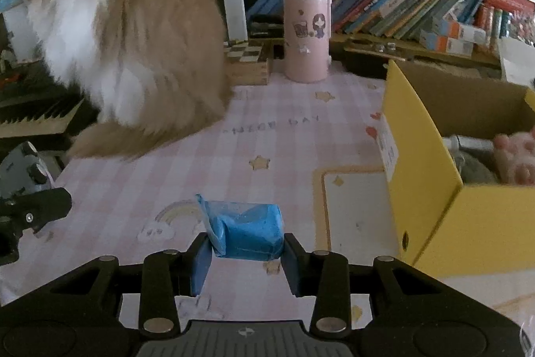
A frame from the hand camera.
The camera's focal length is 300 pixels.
(1) Turn the image upside down: which of the worktop at pixel <294, 128> or the small blue plastic-wrapped packet at pixel <250, 230> would now appear lower?
Solution: the worktop
(2) A puck slides from the yellow cardboard box at pixel <451, 207> horizontally toward the right border of the image. Will it go over the image's central vertical line?
Solution: no
(3) Drag the yellow cardboard box at pixel <451, 207> horizontally toward the nearest side edge of the frame. Which of its sides is at the back, right or left?
Solution: left
(4) In a y-up frame laid over the photo, is the y component of the offset vector from the small blue plastic-wrapped packet at pixel <250, 230> toward the worktop at pixel <294, 128> positive or negative?
Solution: positive
(5) Would it be accurate to say the worktop at pixel <294, 128> is farther from the camera than the small blue plastic-wrapped packet at pixel <250, 230>?
Solution: yes
